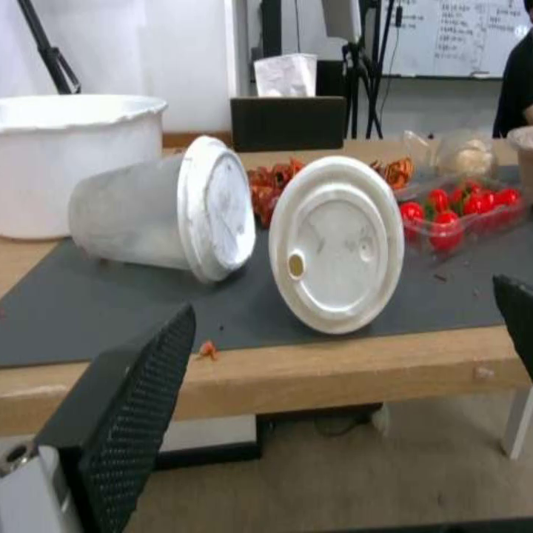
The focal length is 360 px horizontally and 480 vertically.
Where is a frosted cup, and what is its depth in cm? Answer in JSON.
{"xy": [178, 212], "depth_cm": 25.7}
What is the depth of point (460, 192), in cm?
41.5
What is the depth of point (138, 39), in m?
0.72
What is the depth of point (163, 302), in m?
0.29
